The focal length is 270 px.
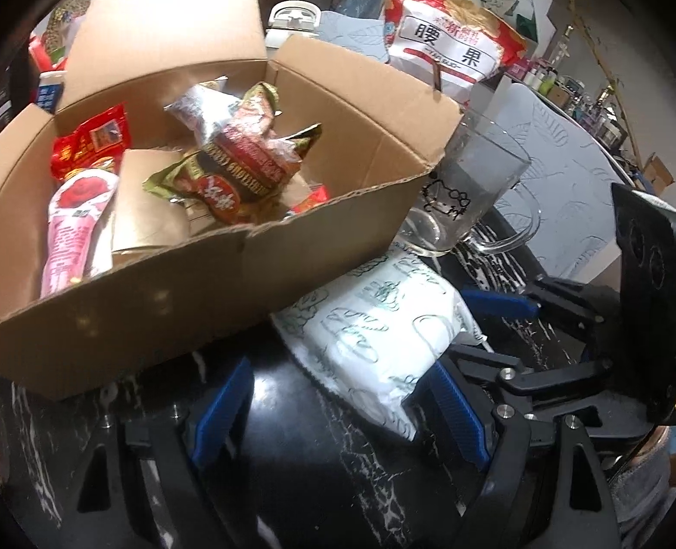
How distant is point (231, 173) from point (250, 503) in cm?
16.5

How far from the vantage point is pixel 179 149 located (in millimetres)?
206

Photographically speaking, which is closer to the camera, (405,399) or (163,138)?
(405,399)

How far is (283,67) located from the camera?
0.612 feet

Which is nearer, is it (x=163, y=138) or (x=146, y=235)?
(x=146, y=235)

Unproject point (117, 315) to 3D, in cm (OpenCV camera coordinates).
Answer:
(-6.9, 1.2, 6.1)

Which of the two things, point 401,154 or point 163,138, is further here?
point 163,138

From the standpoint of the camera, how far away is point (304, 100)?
0.178 meters

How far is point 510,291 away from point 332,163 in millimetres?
194

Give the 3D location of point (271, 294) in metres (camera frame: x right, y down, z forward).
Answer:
(-0.028, 0.008, 0.111)

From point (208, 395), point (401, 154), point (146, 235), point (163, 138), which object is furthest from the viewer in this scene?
point (163, 138)

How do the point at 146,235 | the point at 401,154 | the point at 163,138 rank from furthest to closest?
the point at 163,138 → the point at 401,154 → the point at 146,235

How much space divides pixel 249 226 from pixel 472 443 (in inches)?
3.70

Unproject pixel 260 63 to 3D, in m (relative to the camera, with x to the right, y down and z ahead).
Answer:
(-0.079, -0.219, 0.200)

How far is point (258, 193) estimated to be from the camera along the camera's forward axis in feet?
0.443

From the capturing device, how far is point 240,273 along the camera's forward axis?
0.274 ft

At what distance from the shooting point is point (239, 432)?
10.5 centimetres

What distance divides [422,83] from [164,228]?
155 millimetres

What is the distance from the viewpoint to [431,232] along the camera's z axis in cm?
17.7

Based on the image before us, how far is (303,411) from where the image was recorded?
119mm

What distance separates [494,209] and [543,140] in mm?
381

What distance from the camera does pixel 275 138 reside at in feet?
0.421

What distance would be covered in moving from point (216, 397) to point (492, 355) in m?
0.122
